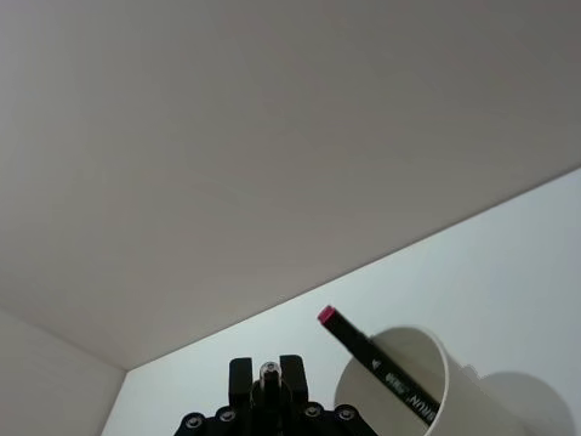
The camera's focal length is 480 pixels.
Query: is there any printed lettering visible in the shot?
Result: Yes, white lettering on the marker.
Query: Could you tell me how far apart the cup located at (439,423) and the spot at (375,255) really are? A rough figure will do. Reply in plain English.
Result: Between the cup located at (439,423) and the spot at (375,255), the distance is 35 centimeters.
Query: Of the spot at (85,235) and the spot at (507,233), which sits deeper in the scene? Reply in plain English.
Result: Seen from the camera, of the spot at (85,235) and the spot at (507,233) the further one is the spot at (85,235).
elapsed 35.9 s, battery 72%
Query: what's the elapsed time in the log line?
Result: The elapsed time is 35.9 s.
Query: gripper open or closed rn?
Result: Slightly open, with a gap between the jaws.
Query: how far away is the spot at (160,259) from the camera in this shot
A rough figure will do. Reply in plain English.
Result: From where the picture was taken, the spot at (160,259) is about 67 centimeters away.
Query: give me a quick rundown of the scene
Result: A black marker with a pink end leans in a white cup, which casts a shadow on a pale surface. Black gripper parts show at the bottom edge. The rest of the view is plain, greyish-white surfaces.
Query: Which of the cup located at (439,423) or the spot at (11,202) is the shorter distance from the camera? Reply in plain English.
Result: From the camera's viewpoint, the closer of the cup located at (439,423) and the spot at (11,202) is the cup located at (439,423).
